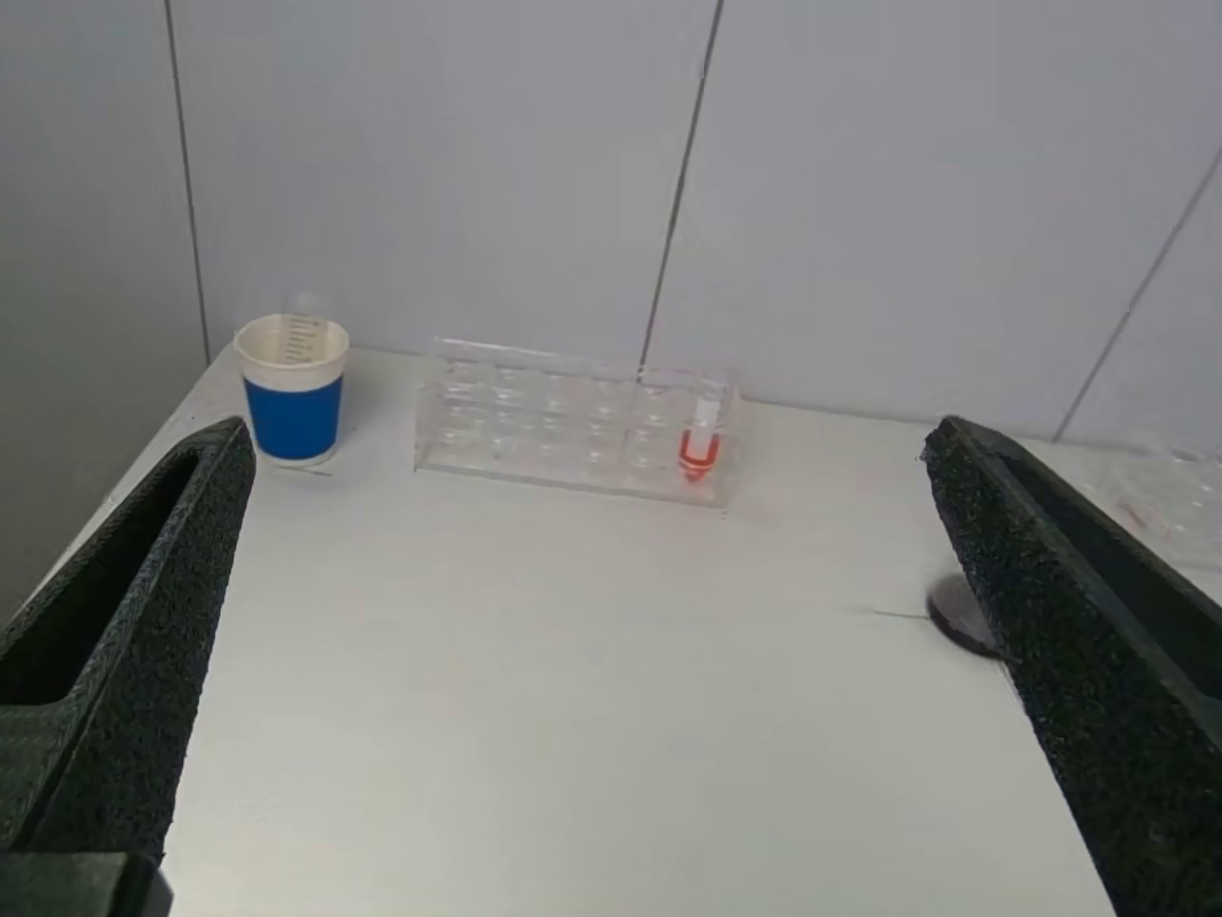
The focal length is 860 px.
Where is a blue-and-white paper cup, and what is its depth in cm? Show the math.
Pixel: (295, 390)
Opposite edges: (245, 385), (341, 396)
Apparent size = √((341 - 245)² + (396 - 385)²) = 97 px
Real size ≈ 6.6 cm
Distance from the camera = focal length × real size / apparent size = 860 × 6.6 / 97 = 58.5 cm
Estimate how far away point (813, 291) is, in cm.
72.4
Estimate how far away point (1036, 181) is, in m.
0.655
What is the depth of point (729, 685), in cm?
50.8
